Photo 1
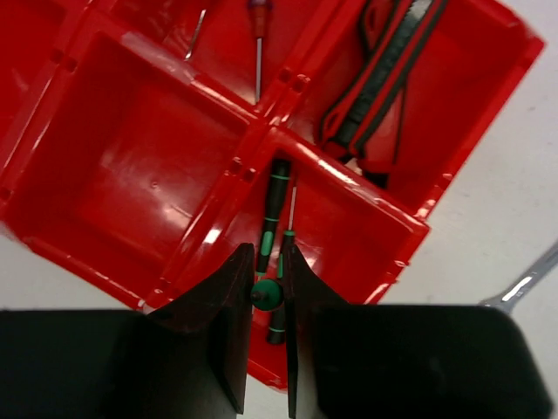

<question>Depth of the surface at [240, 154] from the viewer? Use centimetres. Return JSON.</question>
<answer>{"value_cm": 20.3}</answer>
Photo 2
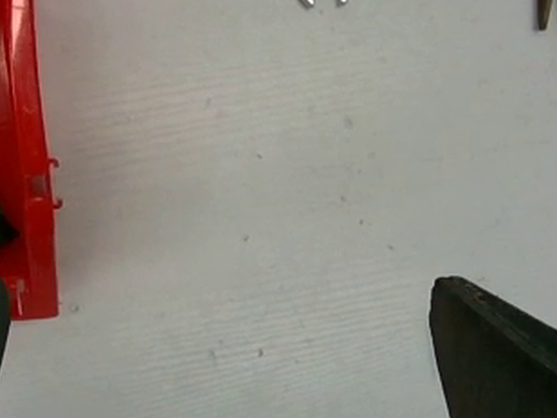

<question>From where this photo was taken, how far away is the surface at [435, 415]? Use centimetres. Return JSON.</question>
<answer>{"value_cm": 36.6}</answer>
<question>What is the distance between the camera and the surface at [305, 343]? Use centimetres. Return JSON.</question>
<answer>{"value_cm": 34.6}</answer>
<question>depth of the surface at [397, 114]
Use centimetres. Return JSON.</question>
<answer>{"value_cm": 36.1}</answer>
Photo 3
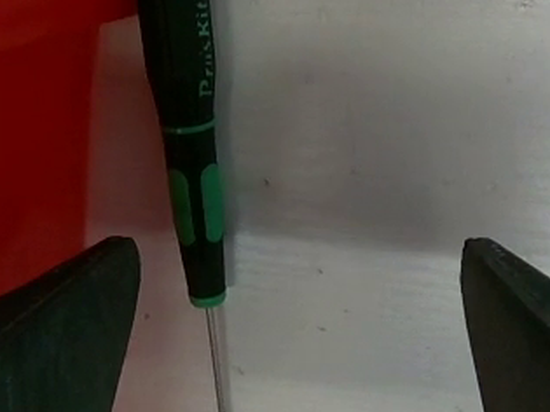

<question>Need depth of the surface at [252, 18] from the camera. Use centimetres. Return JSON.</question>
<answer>{"value_cm": 15.4}</answer>
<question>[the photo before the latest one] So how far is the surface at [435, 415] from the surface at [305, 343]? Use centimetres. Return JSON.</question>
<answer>{"value_cm": 8.2}</answer>
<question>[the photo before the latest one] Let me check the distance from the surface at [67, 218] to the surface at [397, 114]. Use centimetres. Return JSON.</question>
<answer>{"value_cm": 17.1}</answer>
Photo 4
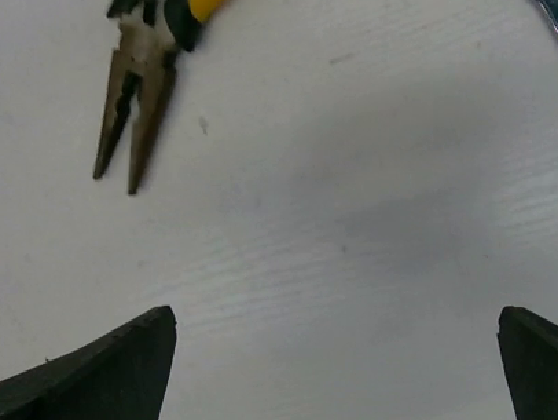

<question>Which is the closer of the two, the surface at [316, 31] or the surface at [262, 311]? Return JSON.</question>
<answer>{"value": "surface at [316, 31]"}</answer>
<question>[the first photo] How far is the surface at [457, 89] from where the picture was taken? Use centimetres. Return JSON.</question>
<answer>{"value_cm": 26.7}</answer>
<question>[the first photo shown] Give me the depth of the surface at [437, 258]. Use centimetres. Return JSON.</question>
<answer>{"value_cm": 30.0}</answer>
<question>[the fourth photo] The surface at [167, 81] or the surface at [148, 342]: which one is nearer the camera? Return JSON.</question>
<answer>{"value": "surface at [148, 342]"}</answer>
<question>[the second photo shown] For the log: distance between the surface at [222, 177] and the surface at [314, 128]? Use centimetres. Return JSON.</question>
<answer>{"value_cm": 5.2}</answer>
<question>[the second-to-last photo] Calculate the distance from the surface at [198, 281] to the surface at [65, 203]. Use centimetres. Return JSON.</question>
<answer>{"value_cm": 3.7}</answer>
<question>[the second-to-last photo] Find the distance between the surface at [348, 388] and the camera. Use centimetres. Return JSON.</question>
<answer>{"value_cm": 18.6}</answer>
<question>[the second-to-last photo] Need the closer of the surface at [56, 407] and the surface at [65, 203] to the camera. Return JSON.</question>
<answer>{"value": "surface at [56, 407]"}</answer>
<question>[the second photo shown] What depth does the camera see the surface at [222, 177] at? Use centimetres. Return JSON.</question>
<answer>{"value_cm": 33.5}</answer>
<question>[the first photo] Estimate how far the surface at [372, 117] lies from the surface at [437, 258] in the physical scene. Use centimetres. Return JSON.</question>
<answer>{"value_cm": 14.1}</answer>
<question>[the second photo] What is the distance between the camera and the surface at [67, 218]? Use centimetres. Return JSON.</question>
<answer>{"value_cm": 31.4}</answer>
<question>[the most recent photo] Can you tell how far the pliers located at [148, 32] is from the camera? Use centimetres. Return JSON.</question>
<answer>{"value_cm": 21.6}</answer>
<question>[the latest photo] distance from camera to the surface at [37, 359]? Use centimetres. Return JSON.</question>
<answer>{"value_cm": 28.1}</answer>
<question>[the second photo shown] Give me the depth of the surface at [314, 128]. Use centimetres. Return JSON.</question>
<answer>{"value_cm": 34.8}</answer>
